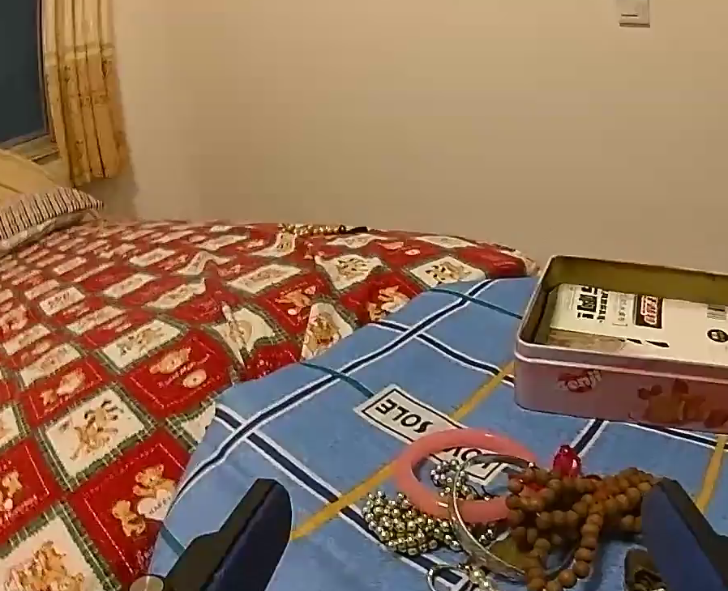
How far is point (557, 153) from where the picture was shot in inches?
52.60

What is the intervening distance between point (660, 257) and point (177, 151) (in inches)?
83.91

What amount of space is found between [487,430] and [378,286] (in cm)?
26.2

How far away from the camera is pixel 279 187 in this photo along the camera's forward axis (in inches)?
80.86

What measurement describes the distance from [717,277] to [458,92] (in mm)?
1277

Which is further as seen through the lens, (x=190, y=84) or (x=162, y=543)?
(x=190, y=84)

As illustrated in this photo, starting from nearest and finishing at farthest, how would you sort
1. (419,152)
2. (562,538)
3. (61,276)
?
(562,538), (61,276), (419,152)

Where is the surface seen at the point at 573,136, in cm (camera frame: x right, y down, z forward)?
(57.6, -47.1, 128.9)

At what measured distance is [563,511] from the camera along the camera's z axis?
191 millimetres

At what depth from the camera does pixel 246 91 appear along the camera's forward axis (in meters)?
1.970

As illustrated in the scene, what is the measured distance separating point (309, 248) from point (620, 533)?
54.6 cm

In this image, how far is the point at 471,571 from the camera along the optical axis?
0.190 meters

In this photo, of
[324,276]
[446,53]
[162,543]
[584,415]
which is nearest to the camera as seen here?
[162,543]

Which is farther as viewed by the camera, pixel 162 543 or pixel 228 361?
pixel 228 361

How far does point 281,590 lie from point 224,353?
251 mm

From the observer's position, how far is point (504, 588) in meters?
0.181

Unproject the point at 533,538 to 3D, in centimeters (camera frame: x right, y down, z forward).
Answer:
(7.1, 10.7, 19.1)

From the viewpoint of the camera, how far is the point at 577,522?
0.184 meters

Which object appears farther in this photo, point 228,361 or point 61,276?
point 61,276

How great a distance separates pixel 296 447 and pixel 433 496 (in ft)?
0.291

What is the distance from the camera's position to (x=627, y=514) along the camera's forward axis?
18.5 cm

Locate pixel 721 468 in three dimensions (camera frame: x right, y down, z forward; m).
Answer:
(0.196, 0.094, 0.212)

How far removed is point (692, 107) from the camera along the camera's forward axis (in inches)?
41.33
